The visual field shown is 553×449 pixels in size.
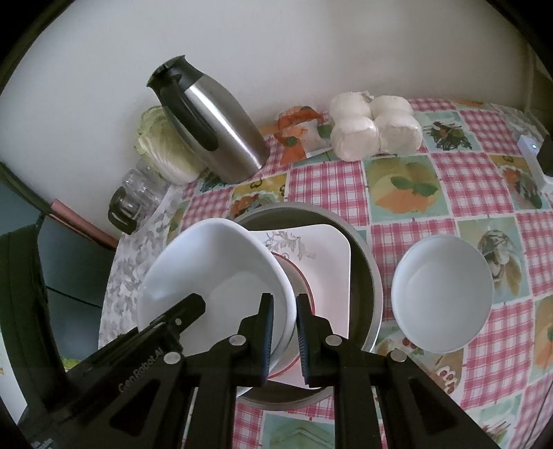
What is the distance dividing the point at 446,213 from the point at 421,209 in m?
0.038

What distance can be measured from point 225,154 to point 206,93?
12.1 centimetres

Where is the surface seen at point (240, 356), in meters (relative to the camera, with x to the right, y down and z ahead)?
(-0.015, 0.043, 0.072)

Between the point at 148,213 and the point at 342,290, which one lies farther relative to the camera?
the point at 148,213

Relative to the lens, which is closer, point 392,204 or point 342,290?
point 342,290

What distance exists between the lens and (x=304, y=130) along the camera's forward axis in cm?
32.9

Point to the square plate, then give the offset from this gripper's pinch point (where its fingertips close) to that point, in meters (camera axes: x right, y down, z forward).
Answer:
(325, 255), offset (0.046, -0.024, 0.089)

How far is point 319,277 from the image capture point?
224 millimetres

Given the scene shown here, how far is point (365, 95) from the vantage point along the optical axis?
27.5 centimetres

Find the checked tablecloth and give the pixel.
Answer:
(476, 186)

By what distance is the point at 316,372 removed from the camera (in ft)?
0.213

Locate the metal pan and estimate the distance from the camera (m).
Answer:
[369,276], 0.183 m

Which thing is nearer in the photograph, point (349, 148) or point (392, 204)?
point (392, 204)

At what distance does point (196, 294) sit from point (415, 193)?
290mm

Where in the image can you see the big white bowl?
(221, 272)

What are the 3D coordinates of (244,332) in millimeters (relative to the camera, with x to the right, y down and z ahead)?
(-16, 39, 88)

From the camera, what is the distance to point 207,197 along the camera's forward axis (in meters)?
0.431

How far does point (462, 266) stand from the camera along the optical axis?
0.159 m

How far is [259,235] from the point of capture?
0.258 meters

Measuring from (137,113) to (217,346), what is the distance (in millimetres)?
667

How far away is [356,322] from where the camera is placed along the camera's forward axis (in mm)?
175
